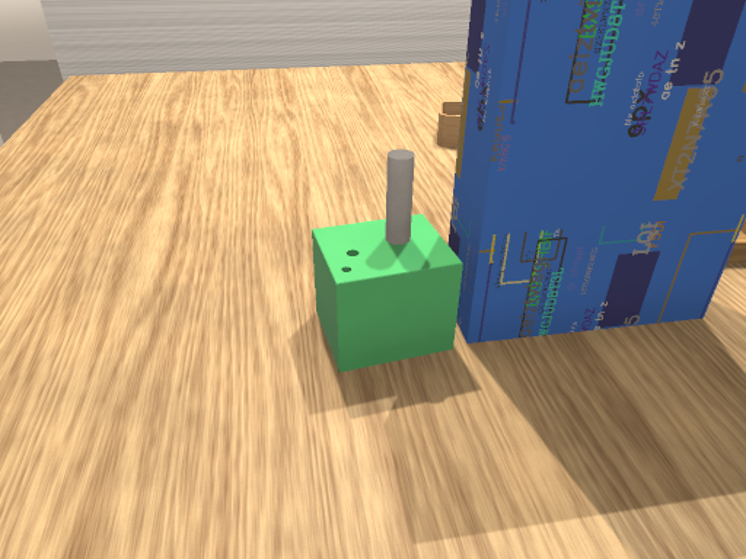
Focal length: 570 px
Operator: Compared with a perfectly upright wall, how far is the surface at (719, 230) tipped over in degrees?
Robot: 0
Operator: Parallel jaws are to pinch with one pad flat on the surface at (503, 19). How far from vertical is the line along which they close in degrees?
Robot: 89
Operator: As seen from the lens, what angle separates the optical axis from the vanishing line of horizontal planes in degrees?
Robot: 34
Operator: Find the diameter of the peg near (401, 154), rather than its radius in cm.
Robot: 1.6
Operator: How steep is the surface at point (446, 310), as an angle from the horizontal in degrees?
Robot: 90
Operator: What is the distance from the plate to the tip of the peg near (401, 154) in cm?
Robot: 5.6
